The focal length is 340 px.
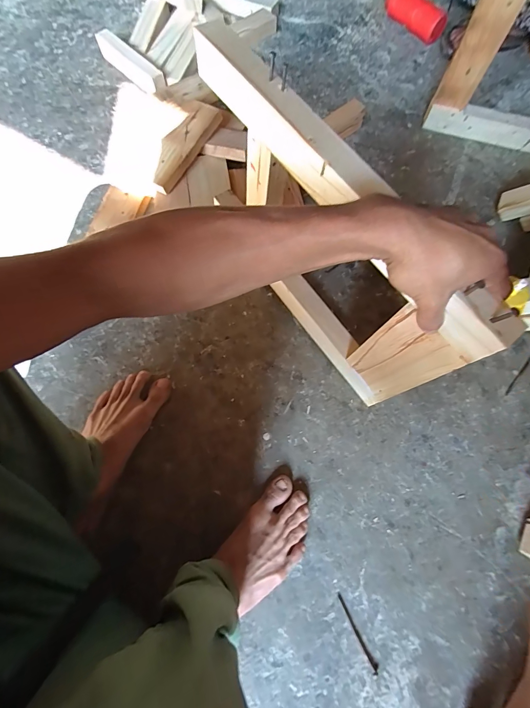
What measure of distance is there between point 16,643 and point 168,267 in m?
0.343

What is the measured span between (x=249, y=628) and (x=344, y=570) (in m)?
0.145

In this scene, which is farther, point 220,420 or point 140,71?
point 140,71

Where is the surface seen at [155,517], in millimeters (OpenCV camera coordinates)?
(-154, 233, 498)

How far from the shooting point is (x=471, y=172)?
74.2 centimetres

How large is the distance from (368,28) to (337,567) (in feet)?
4.186

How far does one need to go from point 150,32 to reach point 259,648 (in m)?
1.270

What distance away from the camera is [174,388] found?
56.5 cm

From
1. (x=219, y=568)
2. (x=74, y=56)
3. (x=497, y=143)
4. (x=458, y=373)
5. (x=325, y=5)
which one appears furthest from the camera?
(x=325, y=5)

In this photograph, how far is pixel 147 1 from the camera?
891 millimetres

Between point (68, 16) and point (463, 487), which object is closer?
point (463, 487)

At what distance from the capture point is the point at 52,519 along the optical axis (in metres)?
0.360

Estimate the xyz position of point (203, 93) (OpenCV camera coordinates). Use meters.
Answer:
(-0.133, -0.569, 0.742)

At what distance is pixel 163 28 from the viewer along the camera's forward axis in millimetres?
830

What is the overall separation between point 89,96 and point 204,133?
0.360 m

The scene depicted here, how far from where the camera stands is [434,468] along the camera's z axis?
524 mm

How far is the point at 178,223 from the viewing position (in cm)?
25.4

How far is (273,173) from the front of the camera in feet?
1.345

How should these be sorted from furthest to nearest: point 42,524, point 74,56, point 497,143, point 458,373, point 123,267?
1. point 74,56
2. point 497,143
3. point 458,373
4. point 42,524
5. point 123,267

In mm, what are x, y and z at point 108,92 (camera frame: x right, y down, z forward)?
(-360, -604, 793)

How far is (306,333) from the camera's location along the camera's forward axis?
0.599 meters

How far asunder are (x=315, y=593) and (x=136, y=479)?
11.76 inches

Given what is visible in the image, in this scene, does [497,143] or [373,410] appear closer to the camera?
[373,410]
